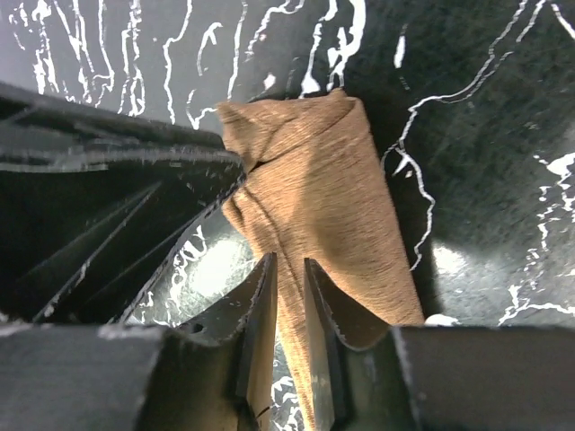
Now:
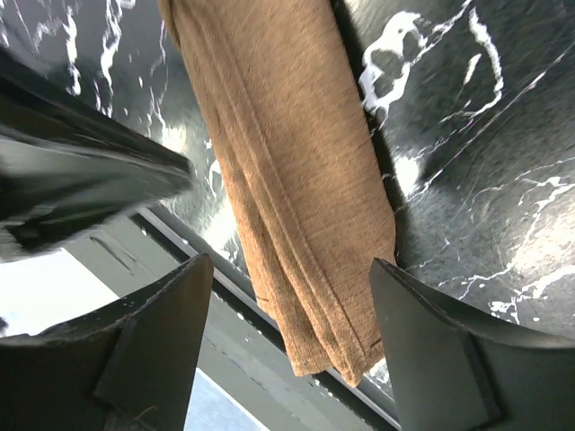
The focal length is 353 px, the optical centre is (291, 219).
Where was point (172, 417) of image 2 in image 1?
on the gripper
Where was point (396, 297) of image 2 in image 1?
on the gripper
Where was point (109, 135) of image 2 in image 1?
moved
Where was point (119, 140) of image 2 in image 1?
moved
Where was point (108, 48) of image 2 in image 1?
[176, 282]
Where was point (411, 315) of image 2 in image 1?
on the gripper
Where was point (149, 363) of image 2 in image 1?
on the gripper
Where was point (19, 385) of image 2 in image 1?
on the gripper
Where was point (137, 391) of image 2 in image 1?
on the gripper
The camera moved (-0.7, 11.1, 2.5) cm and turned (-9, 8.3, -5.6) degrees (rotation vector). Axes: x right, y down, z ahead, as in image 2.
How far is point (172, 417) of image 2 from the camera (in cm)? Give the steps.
In image 1: it moves with the camera, so can't triangulate
Depth ≈ 10.4 cm
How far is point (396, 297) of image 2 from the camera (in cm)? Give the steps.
In image 1: it moves with the camera, so can't triangulate
Depth ≈ 11.2 cm
